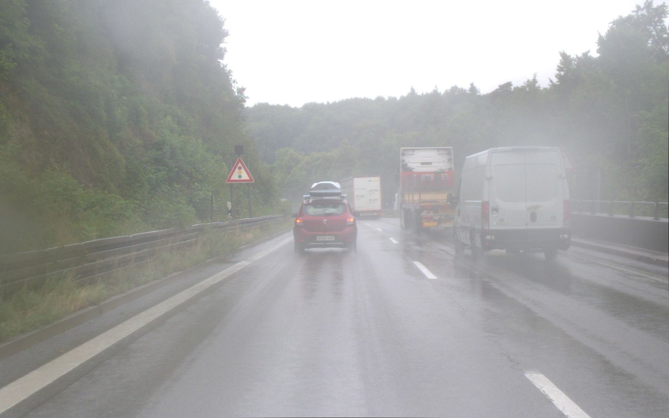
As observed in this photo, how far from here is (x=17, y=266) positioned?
13.9 metres

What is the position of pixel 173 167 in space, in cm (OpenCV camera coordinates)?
(-697, -161, 5244)

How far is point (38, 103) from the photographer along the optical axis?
41.5m

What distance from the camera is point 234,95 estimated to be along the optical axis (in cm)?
4906

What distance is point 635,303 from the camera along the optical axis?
4969cm

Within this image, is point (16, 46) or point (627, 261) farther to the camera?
point (627, 261)

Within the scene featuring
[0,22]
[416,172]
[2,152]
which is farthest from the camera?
[416,172]

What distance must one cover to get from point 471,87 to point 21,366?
136ft

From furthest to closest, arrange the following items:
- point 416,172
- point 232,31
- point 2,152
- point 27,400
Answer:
point 416,172 → point 232,31 → point 2,152 → point 27,400

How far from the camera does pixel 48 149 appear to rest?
41.3 meters

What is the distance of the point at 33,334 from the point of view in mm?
12004

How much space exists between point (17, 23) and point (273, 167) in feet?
39.7

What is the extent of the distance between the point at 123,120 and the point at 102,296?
31.9 m

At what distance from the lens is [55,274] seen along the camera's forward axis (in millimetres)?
15352

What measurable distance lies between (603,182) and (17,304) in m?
39.9

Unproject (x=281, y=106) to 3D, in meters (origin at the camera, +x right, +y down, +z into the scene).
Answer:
(-2.12, -4.01, 49.17)

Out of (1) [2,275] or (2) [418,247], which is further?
(2) [418,247]

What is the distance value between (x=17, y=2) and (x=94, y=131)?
564 centimetres

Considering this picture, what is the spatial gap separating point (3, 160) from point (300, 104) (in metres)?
19.6

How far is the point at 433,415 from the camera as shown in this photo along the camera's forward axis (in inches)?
330

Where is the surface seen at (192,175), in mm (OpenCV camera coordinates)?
(-5755, -1190, 49187)

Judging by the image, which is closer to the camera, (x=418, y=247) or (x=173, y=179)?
(x=418, y=247)

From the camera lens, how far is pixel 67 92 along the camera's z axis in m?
44.0
